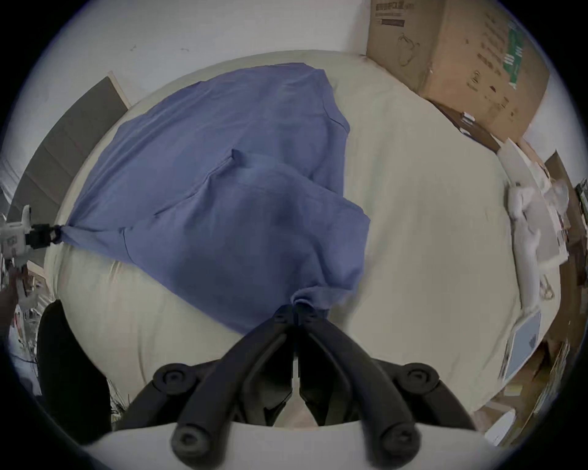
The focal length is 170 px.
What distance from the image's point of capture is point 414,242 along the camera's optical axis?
0.12 metres

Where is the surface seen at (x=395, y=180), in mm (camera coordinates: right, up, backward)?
(96, 51, -142)

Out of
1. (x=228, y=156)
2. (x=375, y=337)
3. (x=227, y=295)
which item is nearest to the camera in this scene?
(x=375, y=337)

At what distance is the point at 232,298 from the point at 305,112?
0.736 feet

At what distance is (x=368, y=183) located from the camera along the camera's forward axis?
5.62 inches

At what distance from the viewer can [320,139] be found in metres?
0.17

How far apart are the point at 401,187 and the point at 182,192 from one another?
0.720 ft

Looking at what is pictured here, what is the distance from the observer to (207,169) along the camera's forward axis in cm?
16.3

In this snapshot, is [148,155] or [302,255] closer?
[302,255]

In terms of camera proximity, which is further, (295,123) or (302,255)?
(295,123)

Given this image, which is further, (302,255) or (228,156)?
(228,156)

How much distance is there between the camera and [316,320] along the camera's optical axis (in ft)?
0.28

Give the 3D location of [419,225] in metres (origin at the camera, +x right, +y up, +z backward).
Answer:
(0.108, 0.009, -0.125)

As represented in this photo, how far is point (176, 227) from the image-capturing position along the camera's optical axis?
146 millimetres

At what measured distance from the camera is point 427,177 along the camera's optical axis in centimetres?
14.3

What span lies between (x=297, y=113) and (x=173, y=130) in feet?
0.57

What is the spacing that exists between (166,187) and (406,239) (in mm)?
247

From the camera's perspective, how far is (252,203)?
0.496 feet

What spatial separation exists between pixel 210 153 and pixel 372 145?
181 mm

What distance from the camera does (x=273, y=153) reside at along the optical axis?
165 mm

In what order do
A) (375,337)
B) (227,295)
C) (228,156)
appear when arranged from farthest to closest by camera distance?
(228,156) > (227,295) > (375,337)

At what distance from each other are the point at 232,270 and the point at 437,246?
18.1cm

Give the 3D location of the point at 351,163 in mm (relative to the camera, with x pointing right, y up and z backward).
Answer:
(56, 70, -155)
